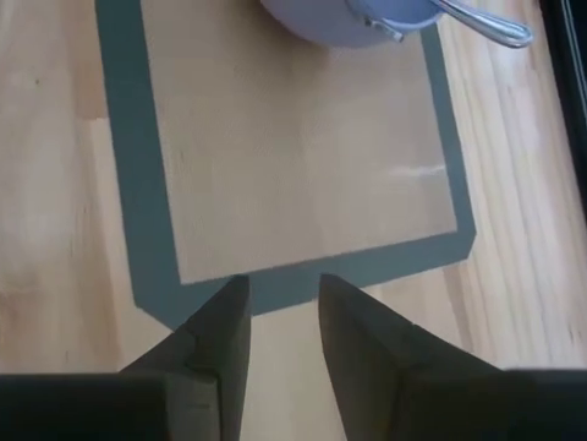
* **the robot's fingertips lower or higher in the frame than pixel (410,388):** higher
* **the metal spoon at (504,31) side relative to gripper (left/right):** right
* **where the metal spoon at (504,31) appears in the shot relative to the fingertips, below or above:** above
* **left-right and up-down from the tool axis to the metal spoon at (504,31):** 12.9 centimetres right, 7.9 centimetres up
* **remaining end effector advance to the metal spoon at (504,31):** 14.4 centimetres
